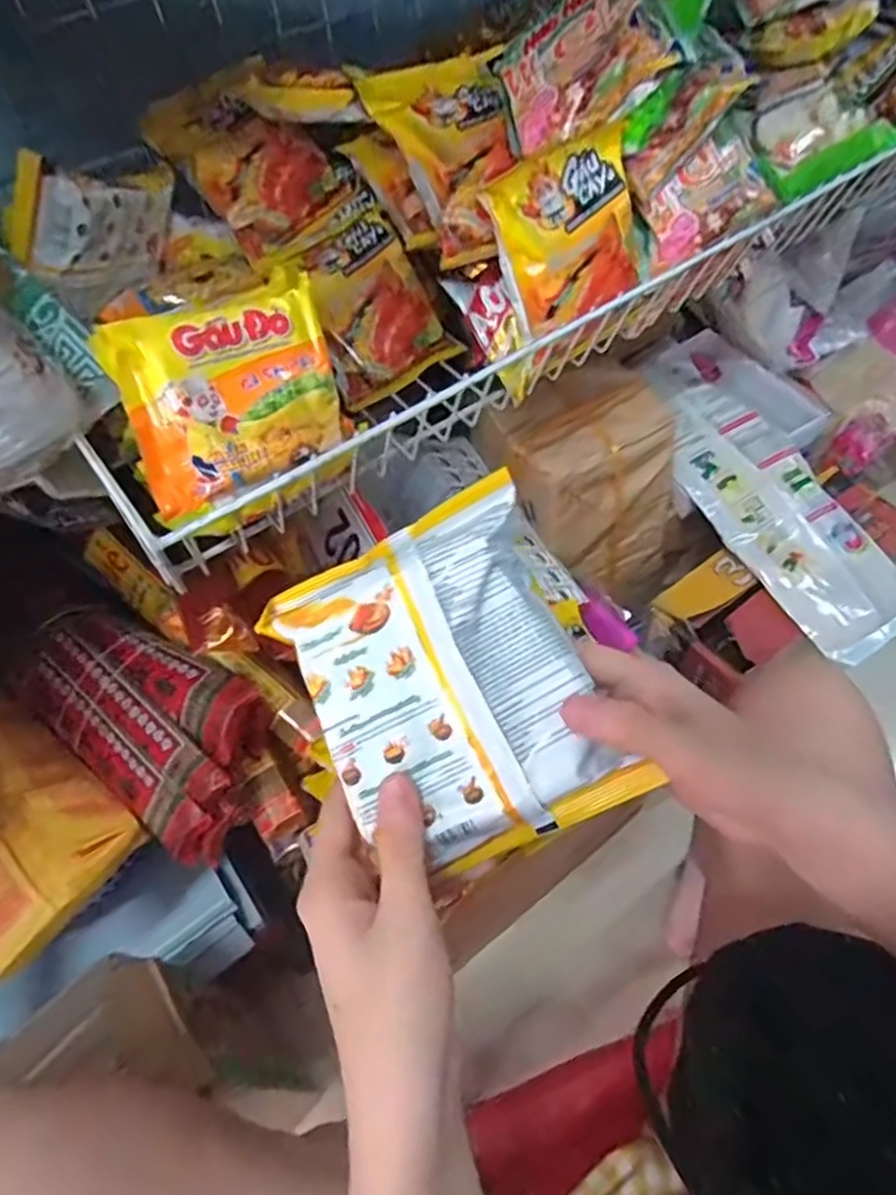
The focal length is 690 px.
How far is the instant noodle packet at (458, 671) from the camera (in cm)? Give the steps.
Opposite edges: (381, 542), (534, 840)
Actual span ≈ 14.2 cm
Span in pixels = √((534 - 381)² + (840 - 542)²) = 335 px
Depth = focal length × actual span / span in pixels = 690 × 14.2 / 335 = 29.2 cm
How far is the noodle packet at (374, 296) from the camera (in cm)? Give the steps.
Opposite edges: (321, 238), (407, 386)
Actual span ≈ 14.5 cm
Span in pixels = √((407 - 321)² + (386 - 238)²) = 171 px
Depth = focal length × actual span / span in pixels = 690 × 14.5 / 171 = 58.5 cm
